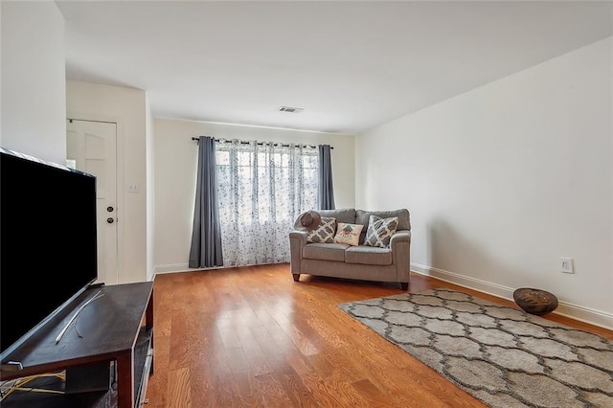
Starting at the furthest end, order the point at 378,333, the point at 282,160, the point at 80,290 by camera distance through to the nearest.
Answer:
the point at 282,160 > the point at 378,333 > the point at 80,290

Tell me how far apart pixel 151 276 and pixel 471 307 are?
3802 millimetres

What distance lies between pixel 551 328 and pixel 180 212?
4.51m

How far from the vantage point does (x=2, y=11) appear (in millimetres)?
1338

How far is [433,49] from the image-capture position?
2477 mm

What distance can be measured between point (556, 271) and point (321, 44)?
9.53 feet

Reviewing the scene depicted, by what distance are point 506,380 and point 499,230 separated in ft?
6.27

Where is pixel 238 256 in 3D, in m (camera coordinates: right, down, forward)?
(-1.08, 0.83, 4.79)

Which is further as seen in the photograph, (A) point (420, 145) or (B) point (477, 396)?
(A) point (420, 145)

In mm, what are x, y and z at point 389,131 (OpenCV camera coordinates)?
(1347, -1176, 4883)

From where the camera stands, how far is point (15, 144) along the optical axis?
1.42 m

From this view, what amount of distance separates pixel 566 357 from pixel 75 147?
4.47m

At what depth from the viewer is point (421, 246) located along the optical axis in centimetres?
428

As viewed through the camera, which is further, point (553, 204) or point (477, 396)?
point (553, 204)

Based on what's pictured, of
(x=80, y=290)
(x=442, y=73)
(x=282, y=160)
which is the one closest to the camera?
(x=80, y=290)

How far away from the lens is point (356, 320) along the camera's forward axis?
265 centimetres

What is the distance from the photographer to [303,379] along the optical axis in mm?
1789

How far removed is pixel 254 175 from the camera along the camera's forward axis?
4902mm

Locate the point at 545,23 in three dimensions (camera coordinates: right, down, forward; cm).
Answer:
(171, -129, 215)

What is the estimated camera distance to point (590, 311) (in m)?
2.53

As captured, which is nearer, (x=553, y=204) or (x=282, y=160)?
(x=553, y=204)

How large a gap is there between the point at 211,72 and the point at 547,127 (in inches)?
126

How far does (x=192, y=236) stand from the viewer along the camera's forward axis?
14.9 ft
